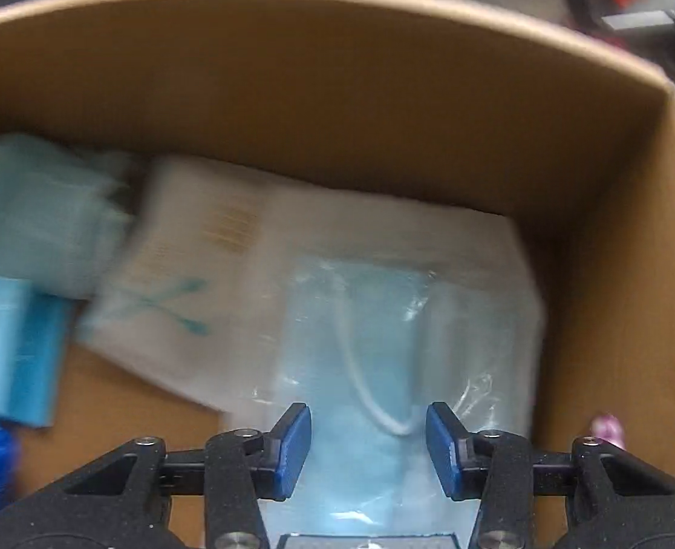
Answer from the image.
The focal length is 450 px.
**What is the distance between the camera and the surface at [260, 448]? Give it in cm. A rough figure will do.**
10 cm

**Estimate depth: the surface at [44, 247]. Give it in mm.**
181 mm

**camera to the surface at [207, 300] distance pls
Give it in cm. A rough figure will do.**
18 cm

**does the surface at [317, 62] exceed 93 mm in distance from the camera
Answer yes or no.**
yes

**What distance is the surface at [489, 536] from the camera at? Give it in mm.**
59 mm

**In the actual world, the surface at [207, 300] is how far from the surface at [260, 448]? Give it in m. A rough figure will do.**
0.10 m

